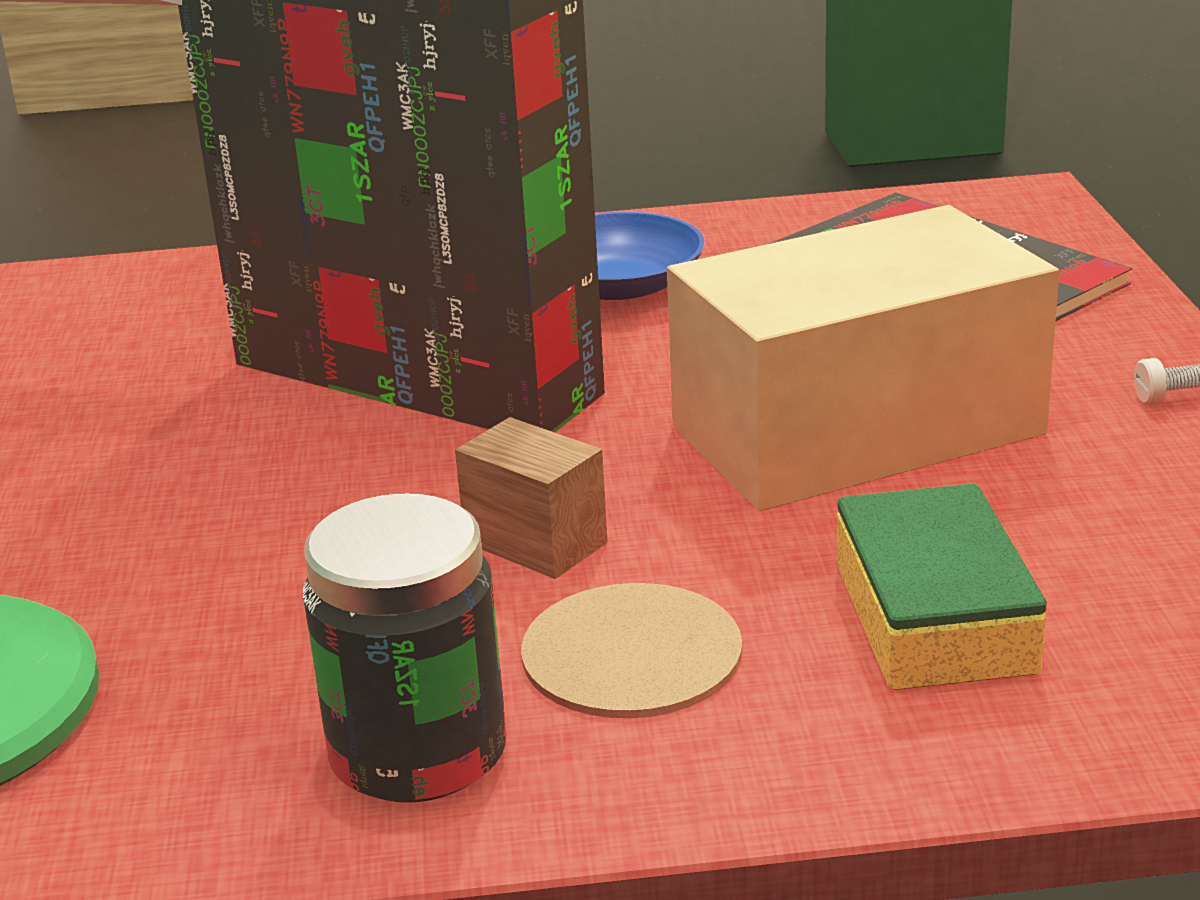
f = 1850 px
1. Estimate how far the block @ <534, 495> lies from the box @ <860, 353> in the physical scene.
16.6 cm
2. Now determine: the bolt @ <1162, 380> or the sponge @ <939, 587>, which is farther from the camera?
The bolt
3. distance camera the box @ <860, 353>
84.9 cm
